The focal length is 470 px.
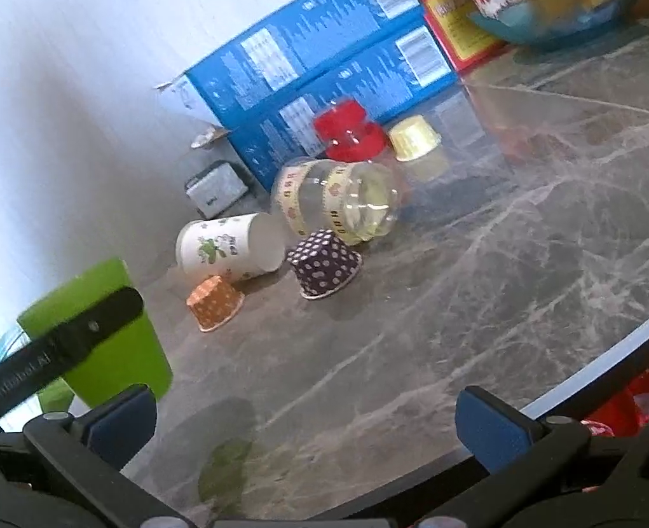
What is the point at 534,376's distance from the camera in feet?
0.540

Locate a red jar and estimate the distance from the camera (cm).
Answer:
(350,133), 48.2 cm

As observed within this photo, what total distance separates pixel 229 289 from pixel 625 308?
0.297 m

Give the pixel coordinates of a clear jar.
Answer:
(337, 200)

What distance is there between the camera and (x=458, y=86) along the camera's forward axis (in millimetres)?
545

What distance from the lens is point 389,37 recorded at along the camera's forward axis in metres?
0.547

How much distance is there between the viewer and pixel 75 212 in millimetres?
837

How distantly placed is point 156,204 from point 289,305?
2.004 feet

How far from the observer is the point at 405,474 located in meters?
0.163

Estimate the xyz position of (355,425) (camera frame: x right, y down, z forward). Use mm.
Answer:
(14, 71, 200)

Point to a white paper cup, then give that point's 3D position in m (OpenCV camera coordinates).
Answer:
(229, 254), at (-0.077, -0.008, 0.381)

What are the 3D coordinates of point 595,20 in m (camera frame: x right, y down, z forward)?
(0.276, -0.248, 0.377)

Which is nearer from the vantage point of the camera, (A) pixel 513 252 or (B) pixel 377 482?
(B) pixel 377 482

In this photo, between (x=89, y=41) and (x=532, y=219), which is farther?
(x=89, y=41)

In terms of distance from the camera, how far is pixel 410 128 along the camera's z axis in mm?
417

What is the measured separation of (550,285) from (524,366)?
4.7 centimetres

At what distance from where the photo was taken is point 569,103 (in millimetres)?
331

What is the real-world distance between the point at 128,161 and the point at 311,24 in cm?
46.1

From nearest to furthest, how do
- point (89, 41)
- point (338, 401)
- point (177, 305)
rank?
point (338, 401) < point (177, 305) < point (89, 41)

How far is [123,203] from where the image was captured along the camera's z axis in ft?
2.764
